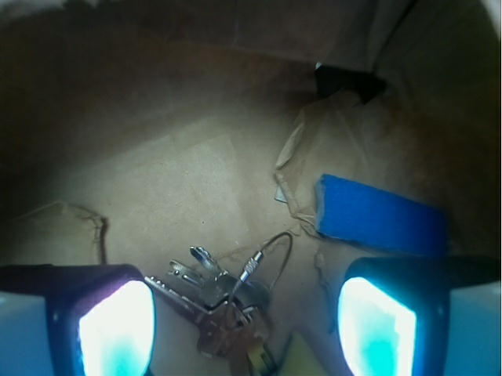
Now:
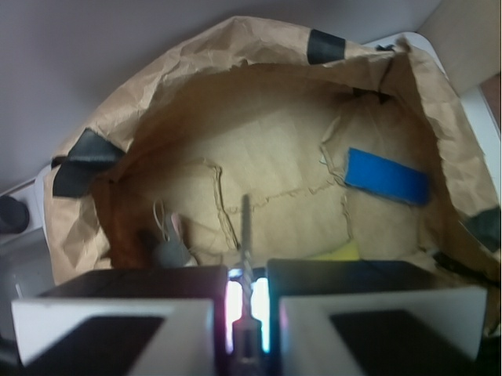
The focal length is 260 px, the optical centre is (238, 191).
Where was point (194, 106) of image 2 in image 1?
[44, 108]
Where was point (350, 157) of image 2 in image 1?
[325, 190]
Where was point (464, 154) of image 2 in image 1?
out of view
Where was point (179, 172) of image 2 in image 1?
[29, 230]
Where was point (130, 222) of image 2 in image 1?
out of view
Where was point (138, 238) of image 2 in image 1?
out of view
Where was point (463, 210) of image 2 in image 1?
out of view
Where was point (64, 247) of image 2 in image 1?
out of view
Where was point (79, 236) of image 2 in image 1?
out of view
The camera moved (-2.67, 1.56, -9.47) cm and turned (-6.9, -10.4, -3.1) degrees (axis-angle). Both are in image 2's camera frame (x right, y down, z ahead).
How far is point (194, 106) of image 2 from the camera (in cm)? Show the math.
In image 1: (44, 108)
Lens distortion: too large to triangulate
Depth by eye ~ 21.0 cm
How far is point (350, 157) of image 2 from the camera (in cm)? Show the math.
In image 1: (325, 190)
Lens distortion: small
With the camera's turn undone = (325, 190) rotated by (6.9, 10.4, 3.1) degrees = (383, 164)
Parallax in x = 383 - 350 = 33 px
Pixels from centre = 383 - 238 = 145 px
Depth = (focal length * move right - pixels from centre * move ahead) / parallax = (260 * (-2.67) - 145 * (-9.47)) / 33 = (-694.2 - (-1373.15)) / 33 = 678.95 / 33 = 20.6 cm
